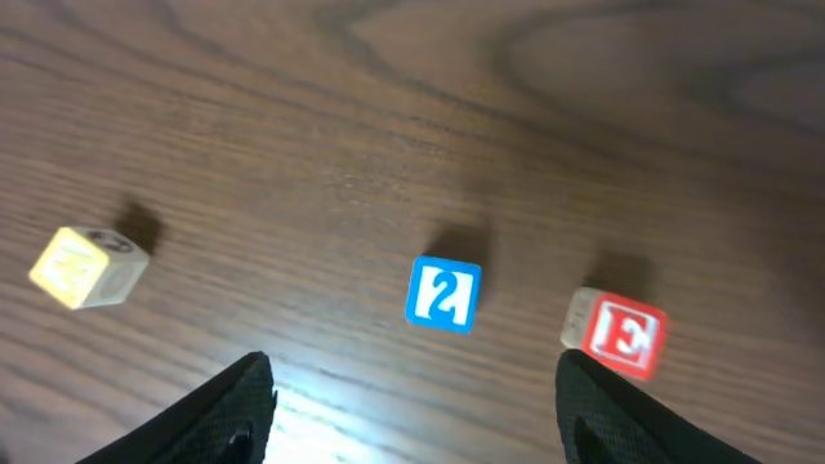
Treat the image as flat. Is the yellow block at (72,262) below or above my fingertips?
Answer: In the image, the yellow block at (72,262) is above the fingertips.
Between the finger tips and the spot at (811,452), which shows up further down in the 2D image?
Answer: In the 2D image, the spot at (811,452) appears further down.
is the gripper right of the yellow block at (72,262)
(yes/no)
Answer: Yes.
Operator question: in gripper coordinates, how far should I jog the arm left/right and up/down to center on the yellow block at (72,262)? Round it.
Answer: Left: 6 inches, down: 1 inch.
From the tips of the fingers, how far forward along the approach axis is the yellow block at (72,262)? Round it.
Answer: 4 inches.
